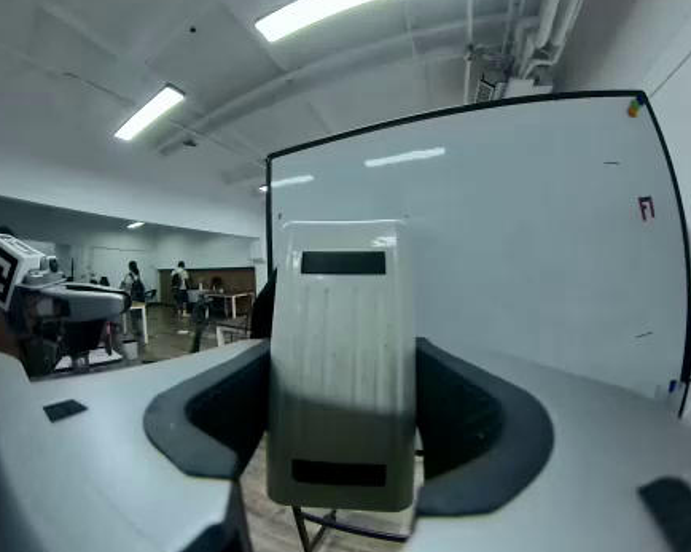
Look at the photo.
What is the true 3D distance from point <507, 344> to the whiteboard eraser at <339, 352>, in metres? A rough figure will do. 0.61
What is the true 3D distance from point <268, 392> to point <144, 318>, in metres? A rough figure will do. 5.40
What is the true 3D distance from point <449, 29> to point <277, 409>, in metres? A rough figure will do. 2.93
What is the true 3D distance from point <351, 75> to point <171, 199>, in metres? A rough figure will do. 3.87
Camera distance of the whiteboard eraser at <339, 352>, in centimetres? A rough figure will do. 9
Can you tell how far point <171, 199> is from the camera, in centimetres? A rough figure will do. 374
